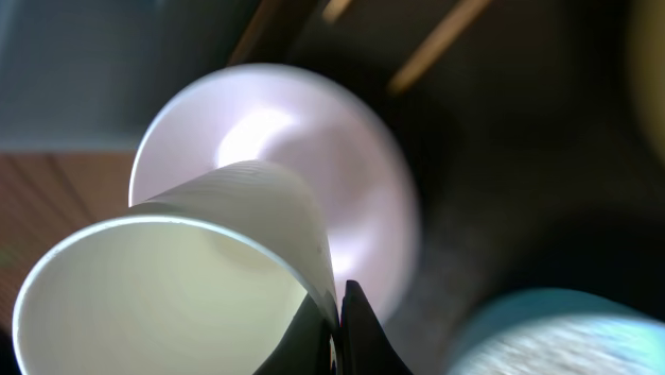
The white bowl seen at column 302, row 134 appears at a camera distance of 0.159 metres.
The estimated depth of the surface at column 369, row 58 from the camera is 0.164 metres.
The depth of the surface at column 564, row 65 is 0.151 metres.
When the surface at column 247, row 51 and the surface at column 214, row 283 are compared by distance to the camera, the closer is the surface at column 214, row 283.
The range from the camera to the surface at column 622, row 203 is 0.157 metres.
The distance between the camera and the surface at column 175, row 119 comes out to 0.141 metres.
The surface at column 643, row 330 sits 0.121 metres from the camera.
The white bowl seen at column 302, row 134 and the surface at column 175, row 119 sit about 0.054 metres from each other.
